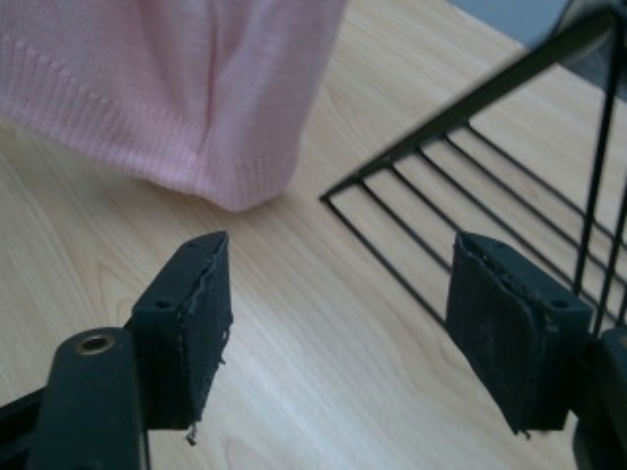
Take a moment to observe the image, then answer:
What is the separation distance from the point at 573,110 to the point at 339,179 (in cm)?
25.0

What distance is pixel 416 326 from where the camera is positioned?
25.4 cm

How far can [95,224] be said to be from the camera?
10.66 inches

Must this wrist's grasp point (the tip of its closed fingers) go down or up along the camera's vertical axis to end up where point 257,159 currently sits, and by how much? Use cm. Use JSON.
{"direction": "up", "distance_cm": 5.2}

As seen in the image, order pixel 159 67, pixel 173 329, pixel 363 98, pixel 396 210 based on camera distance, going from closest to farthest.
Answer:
pixel 173 329 < pixel 159 67 < pixel 396 210 < pixel 363 98

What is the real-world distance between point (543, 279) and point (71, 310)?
24.0 centimetres

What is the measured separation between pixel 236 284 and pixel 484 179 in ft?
0.688

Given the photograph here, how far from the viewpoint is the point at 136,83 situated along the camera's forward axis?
0.781 feet

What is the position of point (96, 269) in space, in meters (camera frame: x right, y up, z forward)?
(-0.130, -0.021, 0.252)

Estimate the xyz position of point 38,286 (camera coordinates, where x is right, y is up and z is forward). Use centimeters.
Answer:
(-15.9, -3.0, 24.1)

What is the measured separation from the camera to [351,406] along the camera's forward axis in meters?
0.223

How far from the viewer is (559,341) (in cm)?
6.8

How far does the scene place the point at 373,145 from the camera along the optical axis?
1.124ft

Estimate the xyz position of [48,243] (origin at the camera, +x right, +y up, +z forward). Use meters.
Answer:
(-0.164, -0.005, 0.258)

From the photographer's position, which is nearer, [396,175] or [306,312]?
[306,312]

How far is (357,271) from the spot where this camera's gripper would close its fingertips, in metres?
0.162

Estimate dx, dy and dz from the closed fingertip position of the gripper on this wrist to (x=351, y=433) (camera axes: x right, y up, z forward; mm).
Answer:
(13, -94, 102)

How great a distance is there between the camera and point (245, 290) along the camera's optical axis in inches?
10.04

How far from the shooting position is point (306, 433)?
0.697 feet

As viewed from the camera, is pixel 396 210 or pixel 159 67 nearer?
pixel 159 67

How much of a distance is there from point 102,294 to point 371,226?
17.4cm

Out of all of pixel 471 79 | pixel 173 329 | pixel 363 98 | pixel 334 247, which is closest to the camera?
pixel 173 329

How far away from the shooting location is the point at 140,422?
0.051m

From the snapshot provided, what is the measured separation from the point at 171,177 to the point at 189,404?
0.710 feet

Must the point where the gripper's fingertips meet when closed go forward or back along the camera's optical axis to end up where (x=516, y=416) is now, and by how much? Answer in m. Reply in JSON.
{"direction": "back", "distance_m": 0.037}

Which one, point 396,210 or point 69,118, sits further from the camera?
point 396,210
